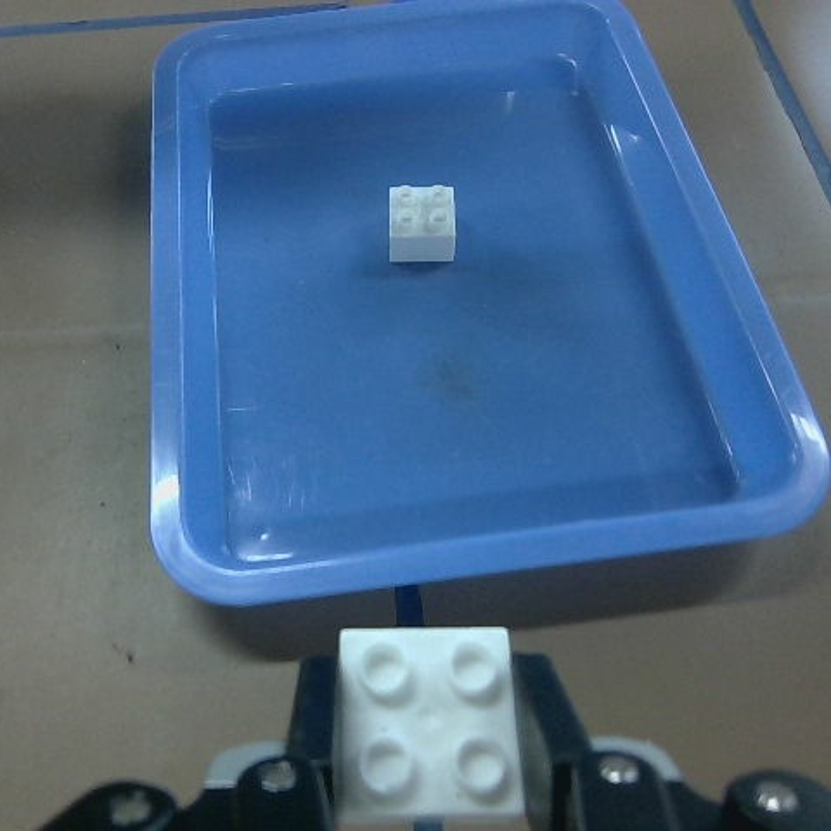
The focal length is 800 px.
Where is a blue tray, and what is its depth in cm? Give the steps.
Pixel: (572, 393)
Edge pixels: (153, 325), (737, 249)
Apparent span = sqrt((737 - 153)^2 + (325 - 249)^2) = 589 px
Physical span ≈ 25.8 cm
Distance from the camera = focal length * physical span / apparent span = 800 * 25.8 / 589 = 35.0 cm
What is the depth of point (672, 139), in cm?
38.5
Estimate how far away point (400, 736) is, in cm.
14.0
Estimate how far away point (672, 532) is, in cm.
29.1
